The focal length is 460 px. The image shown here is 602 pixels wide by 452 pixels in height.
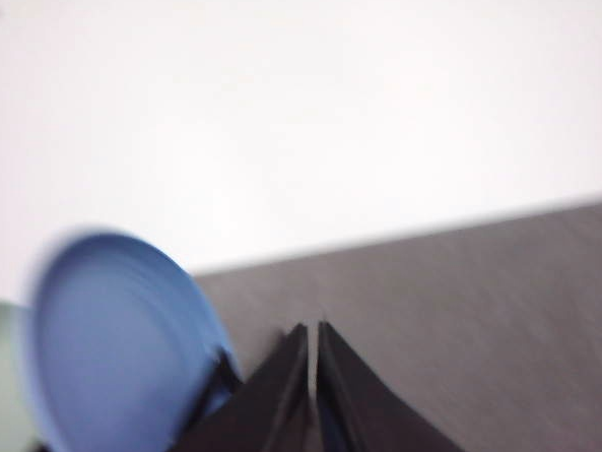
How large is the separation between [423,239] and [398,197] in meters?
0.077

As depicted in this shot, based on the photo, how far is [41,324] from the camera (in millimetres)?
280

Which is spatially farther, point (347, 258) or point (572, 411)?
point (347, 258)

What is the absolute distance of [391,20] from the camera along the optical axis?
0.644m

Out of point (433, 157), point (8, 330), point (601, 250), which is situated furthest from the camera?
point (433, 157)

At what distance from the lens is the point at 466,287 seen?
1.717ft

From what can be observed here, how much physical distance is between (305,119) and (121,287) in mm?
434

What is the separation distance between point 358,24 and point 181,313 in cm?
47.8

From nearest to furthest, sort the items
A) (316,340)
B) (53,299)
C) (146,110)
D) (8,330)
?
(53,299)
(8,330)
(316,340)
(146,110)

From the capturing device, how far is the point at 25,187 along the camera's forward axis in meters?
0.825

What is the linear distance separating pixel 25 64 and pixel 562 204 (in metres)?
0.871

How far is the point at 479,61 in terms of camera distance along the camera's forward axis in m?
0.643

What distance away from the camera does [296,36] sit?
2.196ft

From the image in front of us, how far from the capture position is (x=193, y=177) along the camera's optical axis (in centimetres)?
76.8

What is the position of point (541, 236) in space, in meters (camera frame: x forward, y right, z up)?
(0.610, 0.322, -0.014)

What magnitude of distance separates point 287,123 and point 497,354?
46.1cm

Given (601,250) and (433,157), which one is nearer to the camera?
(601,250)

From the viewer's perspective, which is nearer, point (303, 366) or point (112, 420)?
point (303, 366)

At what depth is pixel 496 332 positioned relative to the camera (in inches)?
16.88

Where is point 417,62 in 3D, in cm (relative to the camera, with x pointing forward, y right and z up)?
(65.7, 16.7, 23.5)

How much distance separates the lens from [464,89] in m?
0.658

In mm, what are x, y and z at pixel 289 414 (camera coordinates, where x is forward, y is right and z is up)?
(89, -2, -36)

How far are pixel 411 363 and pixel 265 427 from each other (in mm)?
370
